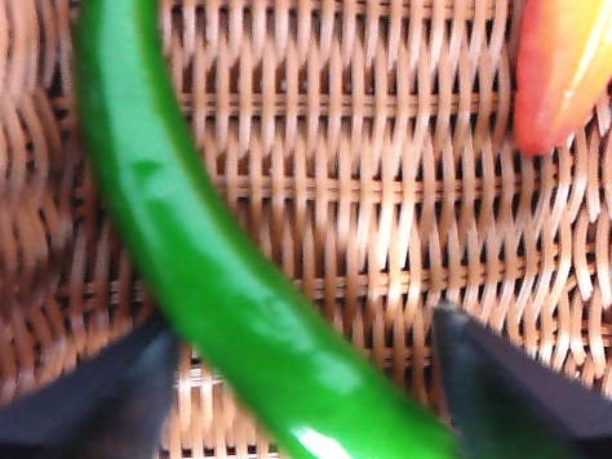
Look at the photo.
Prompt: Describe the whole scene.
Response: A long, curved, glossy green pepper lies across a woven wicker surface. Part of a red, orange and yellow item that looks like another pepper shows in the top right corner. Two dark, blurry gripper fingers reach in from the bottom left and bottom right.

Prompt: I'd like to know which is nearer the camera: point 567,7 or point 408,370. Use a full sentence.
Response: Comparing how far point 567,7 and point 408,370 are from the camera, the nearer is point 408,370.

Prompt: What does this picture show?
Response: It shows a close view of a shiny green pepper on woven wicker, with a red and yellow pepper-like item partly in view and a gripper's dark fingers at the bottom.

Prompt: Guess how far point 471,74 is from the lens. (in cm) Use a full sentence.
Response: From where the picture was taken, point 471,74 is about 14.5 cm away.

Prompt: Can you tell if the pepper at 195,266 is more than 26 cm away from the camera?
Response: No

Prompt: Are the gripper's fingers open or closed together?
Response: Open, spread apart

